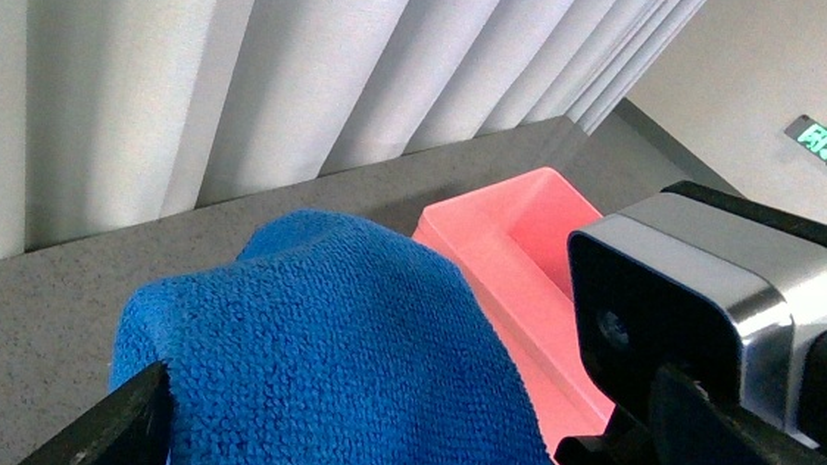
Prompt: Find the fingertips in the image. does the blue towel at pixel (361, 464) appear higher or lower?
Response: Lower

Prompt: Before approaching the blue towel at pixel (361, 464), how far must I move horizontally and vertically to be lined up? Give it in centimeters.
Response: Left: 0.8 centimeters / down: 1.0 centimeters

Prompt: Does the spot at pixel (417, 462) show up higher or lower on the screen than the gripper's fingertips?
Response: Lower

